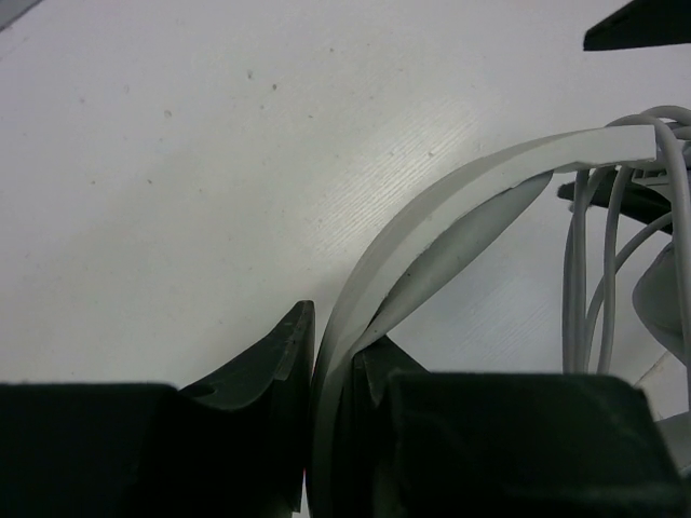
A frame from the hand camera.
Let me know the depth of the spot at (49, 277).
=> Estimated at 39.8 cm.
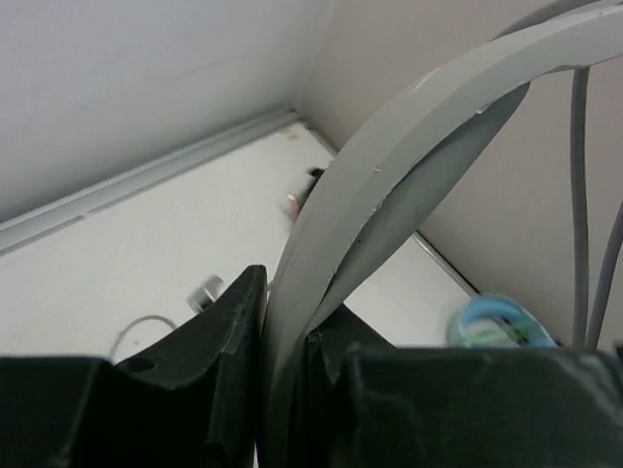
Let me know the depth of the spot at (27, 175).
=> Estimated at 65.3 cm.
